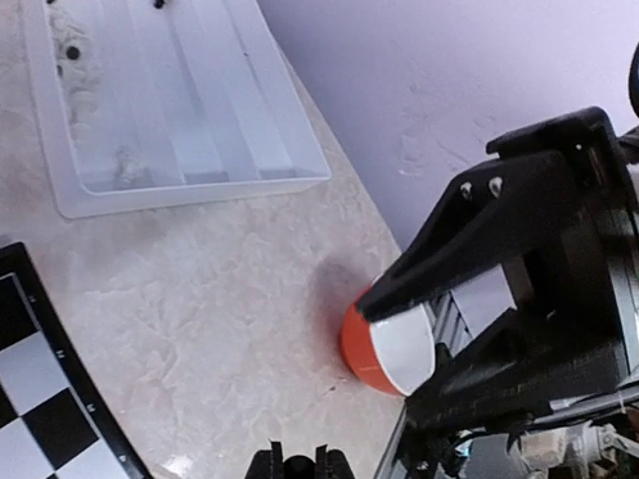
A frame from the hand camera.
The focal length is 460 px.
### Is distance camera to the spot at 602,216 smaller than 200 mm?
Yes

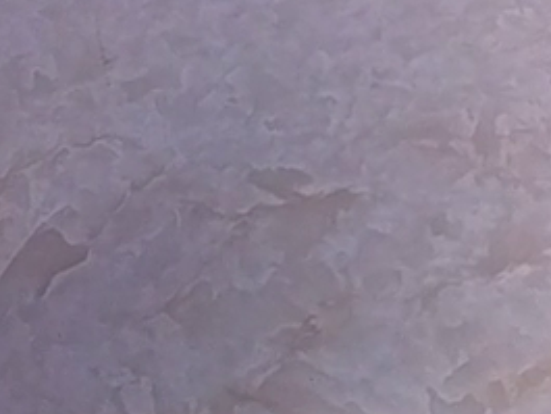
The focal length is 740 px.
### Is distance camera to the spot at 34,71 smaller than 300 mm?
No

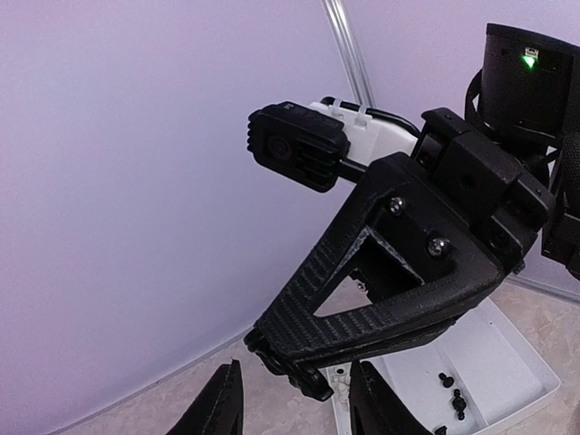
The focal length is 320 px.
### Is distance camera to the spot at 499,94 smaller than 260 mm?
Yes

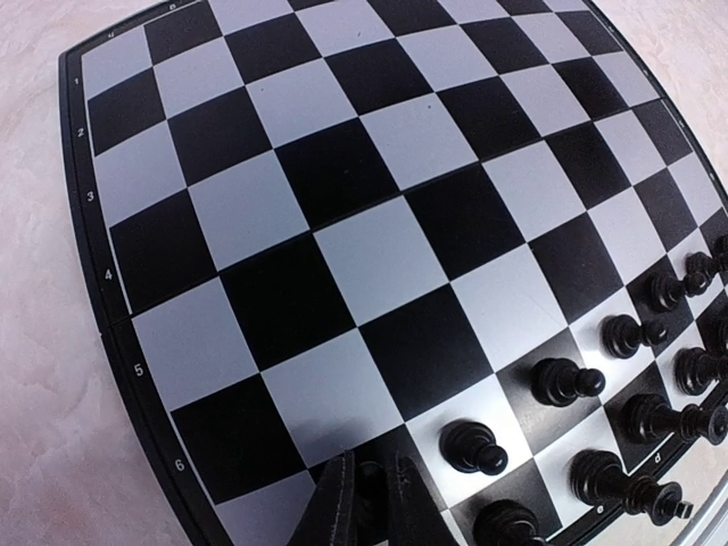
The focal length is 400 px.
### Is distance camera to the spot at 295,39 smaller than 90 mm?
No

